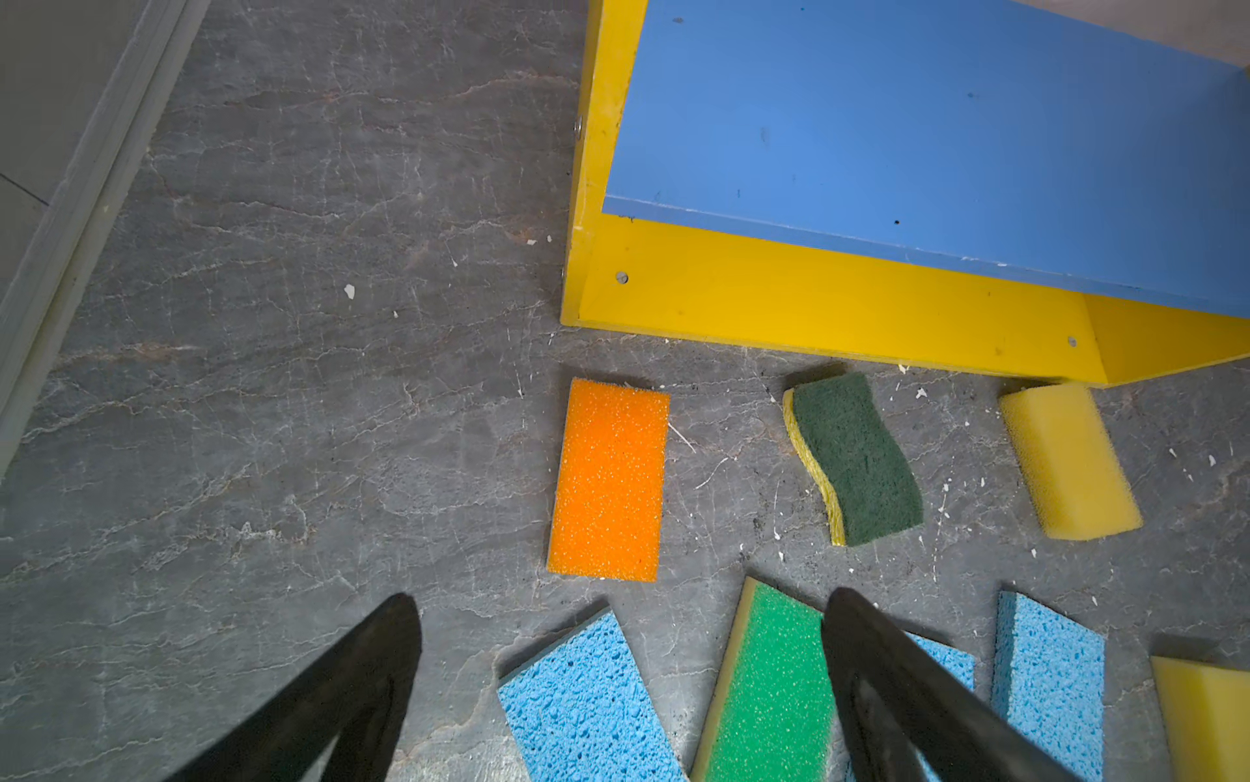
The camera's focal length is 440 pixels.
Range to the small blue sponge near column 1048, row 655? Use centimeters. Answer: 31.1
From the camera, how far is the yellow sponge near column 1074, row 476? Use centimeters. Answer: 34.3
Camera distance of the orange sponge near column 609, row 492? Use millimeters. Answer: 279
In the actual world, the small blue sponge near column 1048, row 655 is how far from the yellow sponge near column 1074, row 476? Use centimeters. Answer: 12.8
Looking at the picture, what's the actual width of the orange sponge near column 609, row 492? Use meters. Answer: 0.067
